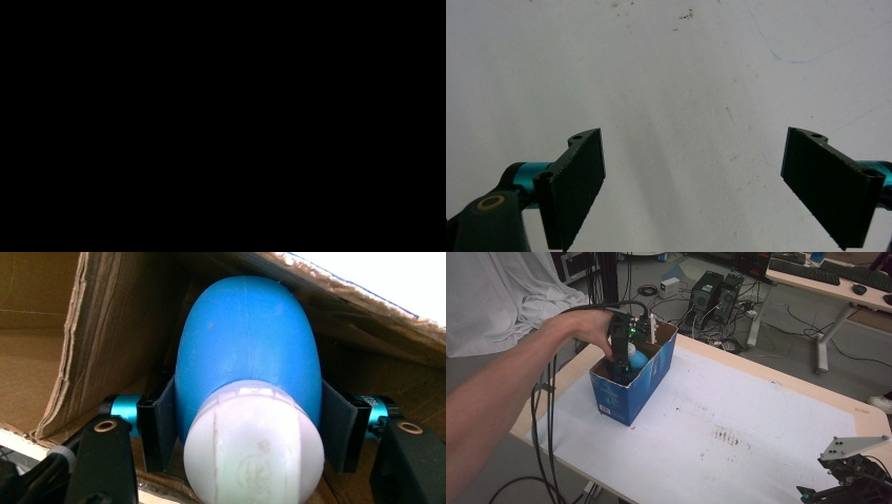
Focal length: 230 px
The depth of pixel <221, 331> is 8 cm.
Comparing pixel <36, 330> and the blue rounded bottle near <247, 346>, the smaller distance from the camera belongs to the blue rounded bottle near <247, 346>.
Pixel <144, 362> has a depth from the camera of 18 cm.
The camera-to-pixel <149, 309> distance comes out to 15 cm.
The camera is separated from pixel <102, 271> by 8 cm.
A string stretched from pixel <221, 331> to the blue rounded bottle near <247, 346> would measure 1 cm.
